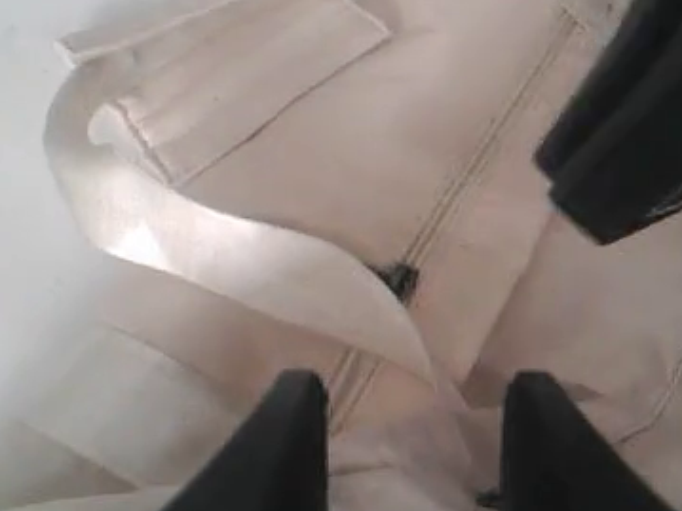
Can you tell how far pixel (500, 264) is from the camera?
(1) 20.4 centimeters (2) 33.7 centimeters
(2)

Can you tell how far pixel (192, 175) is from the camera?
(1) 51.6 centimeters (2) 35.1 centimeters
(2)

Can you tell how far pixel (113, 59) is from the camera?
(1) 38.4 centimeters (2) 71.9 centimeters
(1)

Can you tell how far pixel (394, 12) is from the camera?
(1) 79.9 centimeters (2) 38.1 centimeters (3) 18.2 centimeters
(2)

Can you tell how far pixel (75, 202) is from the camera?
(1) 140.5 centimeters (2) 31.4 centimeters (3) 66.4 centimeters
(2)

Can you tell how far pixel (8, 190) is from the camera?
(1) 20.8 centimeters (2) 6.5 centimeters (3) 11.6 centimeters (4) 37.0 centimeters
(4)

